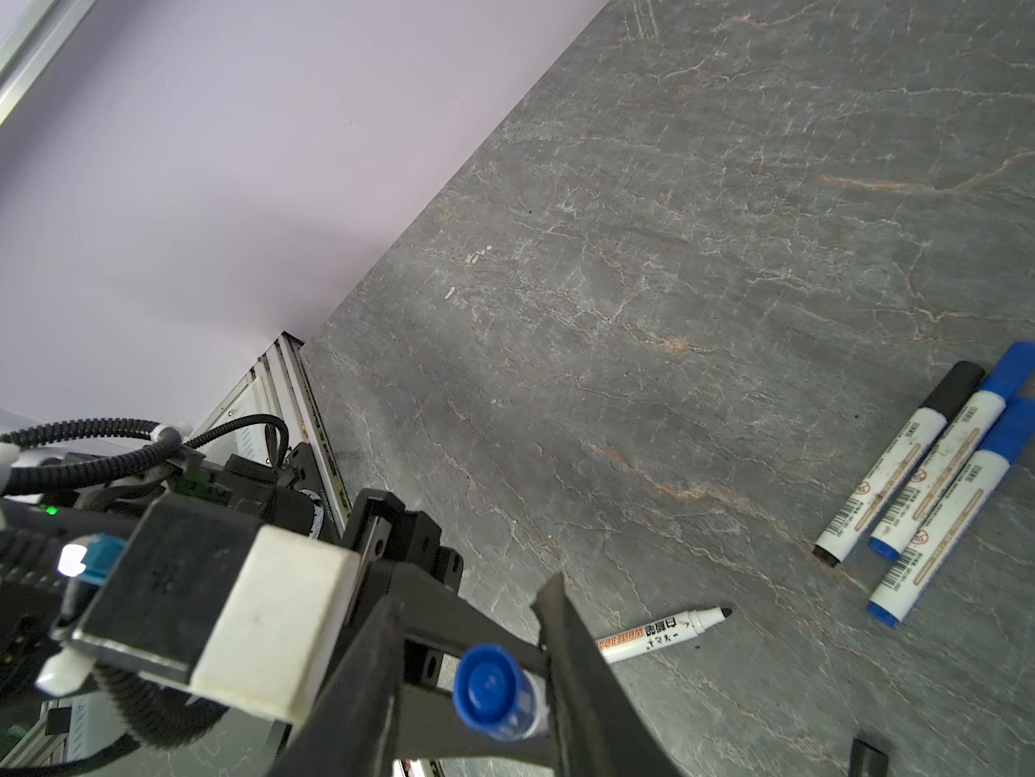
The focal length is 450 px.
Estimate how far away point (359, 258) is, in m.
0.69
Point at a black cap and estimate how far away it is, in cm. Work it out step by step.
Pixel: (962, 381)
Edges: (937, 411), (976, 364)
Apparent span = sqrt((976 - 937)^2 + (411 - 364)^2) = 61 px
Physical span: about 3.4 cm
Distance from the camera = focal length * physical span / apparent span = 450 * 3.4 / 61 = 25.1 cm
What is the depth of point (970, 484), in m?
0.24
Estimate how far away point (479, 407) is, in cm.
45.0
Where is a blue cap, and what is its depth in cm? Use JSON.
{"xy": [1002, 387], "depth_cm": 24.7}
